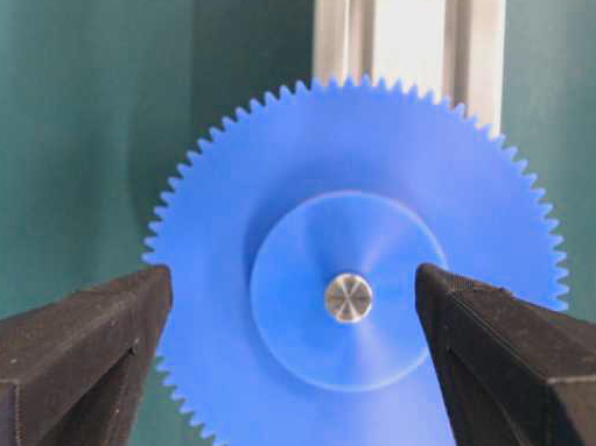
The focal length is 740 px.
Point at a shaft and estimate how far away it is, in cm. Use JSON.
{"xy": [349, 296], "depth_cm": 19.2}
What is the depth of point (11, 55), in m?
0.280
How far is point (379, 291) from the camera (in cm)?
20.8
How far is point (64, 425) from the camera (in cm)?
13.1
